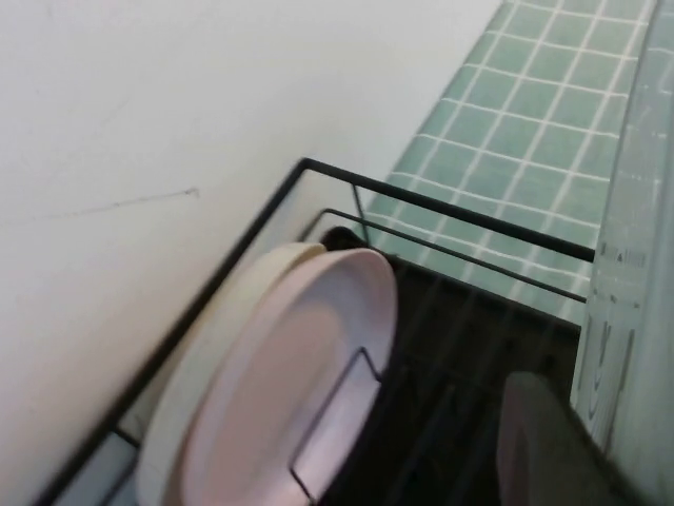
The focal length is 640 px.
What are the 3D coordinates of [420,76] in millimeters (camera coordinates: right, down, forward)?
(70, -157, 553)

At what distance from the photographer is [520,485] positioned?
0.323 ft

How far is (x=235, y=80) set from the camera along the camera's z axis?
351 millimetres

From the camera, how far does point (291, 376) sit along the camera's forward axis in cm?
38.4

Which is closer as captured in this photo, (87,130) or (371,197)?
(87,130)

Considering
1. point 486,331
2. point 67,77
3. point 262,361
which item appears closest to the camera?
point 67,77

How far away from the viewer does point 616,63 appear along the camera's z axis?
0.608 m

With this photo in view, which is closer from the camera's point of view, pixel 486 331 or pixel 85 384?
pixel 85 384

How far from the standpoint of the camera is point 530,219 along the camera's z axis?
0.529 metres

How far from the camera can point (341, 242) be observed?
1.645ft

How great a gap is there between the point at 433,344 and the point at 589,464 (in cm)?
40.2

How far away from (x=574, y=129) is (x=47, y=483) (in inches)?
19.28

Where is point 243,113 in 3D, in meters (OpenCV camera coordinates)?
(-0.055, -0.083, 0.366)

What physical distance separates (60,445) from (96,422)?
0.072 feet

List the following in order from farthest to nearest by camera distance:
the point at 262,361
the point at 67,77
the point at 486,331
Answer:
the point at 486,331 > the point at 262,361 > the point at 67,77

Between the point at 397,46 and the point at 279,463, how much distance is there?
319 mm

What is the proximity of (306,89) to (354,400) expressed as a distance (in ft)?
0.685

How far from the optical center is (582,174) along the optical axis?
54.4 centimetres

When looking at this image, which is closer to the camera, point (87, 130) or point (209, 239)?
point (87, 130)

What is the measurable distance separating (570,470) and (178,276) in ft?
1.012

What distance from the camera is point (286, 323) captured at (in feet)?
1.176

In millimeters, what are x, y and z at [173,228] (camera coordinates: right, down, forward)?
(-90, -17, 348)

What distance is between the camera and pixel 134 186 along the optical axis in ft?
1.030
